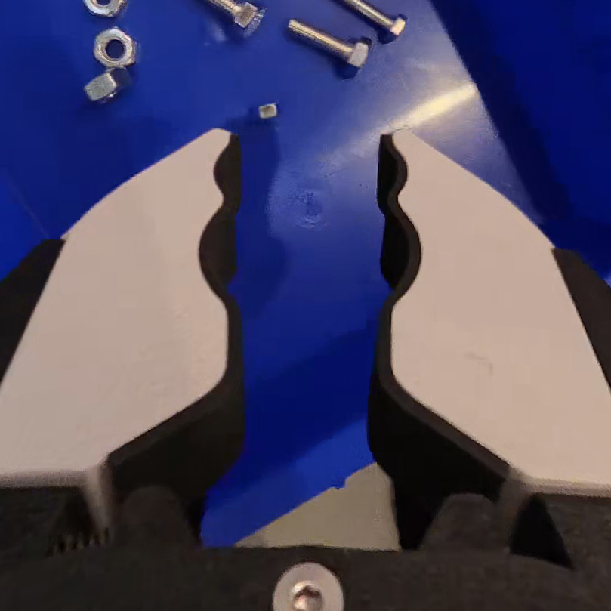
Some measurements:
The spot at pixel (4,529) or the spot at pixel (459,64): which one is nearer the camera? spot at pixel (4,529)
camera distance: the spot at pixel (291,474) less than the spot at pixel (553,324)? no
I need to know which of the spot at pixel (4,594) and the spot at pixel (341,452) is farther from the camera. spot at pixel (341,452)
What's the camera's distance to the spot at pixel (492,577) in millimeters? 57
